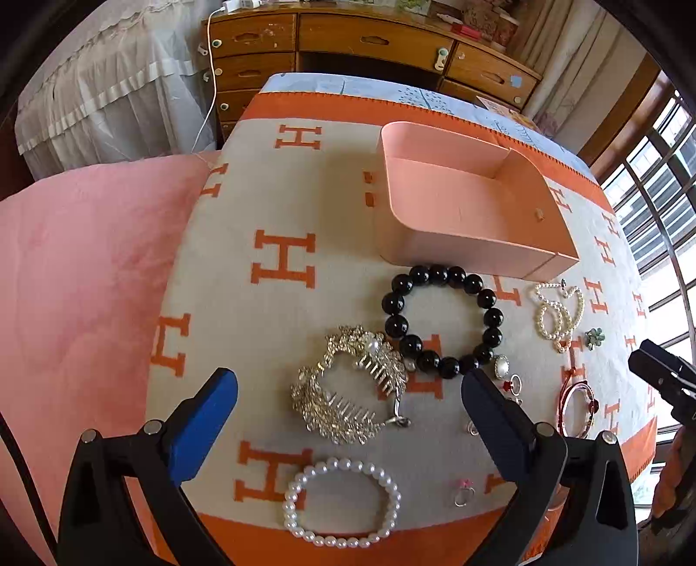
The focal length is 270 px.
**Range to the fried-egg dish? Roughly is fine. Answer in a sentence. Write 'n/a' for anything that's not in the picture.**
n/a

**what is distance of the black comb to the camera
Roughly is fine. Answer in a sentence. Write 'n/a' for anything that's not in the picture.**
n/a

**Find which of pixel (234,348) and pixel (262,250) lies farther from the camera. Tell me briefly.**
Pixel (262,250), I'd say.

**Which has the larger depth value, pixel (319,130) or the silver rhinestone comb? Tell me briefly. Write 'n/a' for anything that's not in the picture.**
Probably pixel (319,130).

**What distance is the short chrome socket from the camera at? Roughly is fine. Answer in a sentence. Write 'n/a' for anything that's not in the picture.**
n/a

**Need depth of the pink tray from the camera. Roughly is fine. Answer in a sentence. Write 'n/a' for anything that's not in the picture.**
It's about 7 inches away.

